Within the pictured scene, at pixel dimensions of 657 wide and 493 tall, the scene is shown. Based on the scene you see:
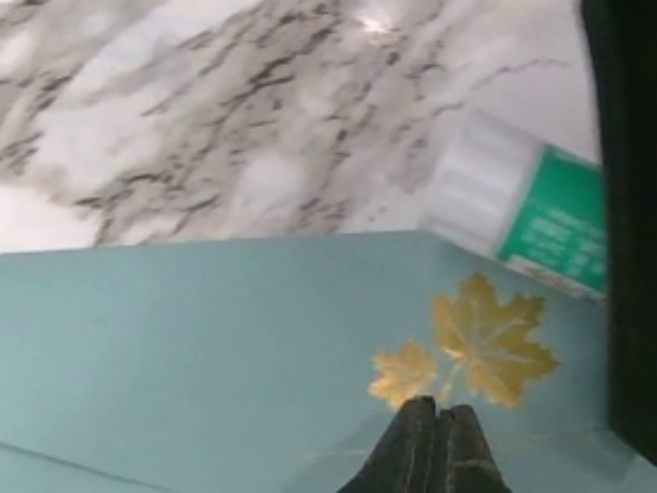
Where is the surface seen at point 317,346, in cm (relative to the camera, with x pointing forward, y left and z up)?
(15.8, 0.2, -1.7)

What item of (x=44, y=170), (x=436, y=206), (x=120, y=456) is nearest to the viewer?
(x=436, y=206)

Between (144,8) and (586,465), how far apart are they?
11.7cm

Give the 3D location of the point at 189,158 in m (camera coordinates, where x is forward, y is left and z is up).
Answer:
(0.173, 0.024, 0.015)

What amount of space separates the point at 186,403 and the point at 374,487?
5.8 centimetres

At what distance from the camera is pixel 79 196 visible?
0.557 ft

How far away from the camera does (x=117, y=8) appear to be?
0.185 m

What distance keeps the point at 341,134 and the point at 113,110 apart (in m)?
0.041

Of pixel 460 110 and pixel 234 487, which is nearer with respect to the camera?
pixel 234 487

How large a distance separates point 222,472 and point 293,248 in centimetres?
4.0

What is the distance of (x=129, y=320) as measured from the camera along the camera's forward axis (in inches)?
6.32

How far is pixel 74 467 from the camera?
15.1 centimetres

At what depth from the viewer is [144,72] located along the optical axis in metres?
0.180

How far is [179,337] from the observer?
159 mm

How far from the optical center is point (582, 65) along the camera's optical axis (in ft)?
0.592

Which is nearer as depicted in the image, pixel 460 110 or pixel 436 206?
pixel 436 206

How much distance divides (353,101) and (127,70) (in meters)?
0.041

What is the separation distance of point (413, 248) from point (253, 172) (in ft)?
0.104

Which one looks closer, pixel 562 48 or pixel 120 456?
pixel 120 456

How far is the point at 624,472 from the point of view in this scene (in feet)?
0.486

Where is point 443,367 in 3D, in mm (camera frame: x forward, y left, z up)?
(156, -20, -21)

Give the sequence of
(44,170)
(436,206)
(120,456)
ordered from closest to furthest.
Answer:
(436,206) → (120,456) → (44,170)

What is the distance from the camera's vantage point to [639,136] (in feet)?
0.332
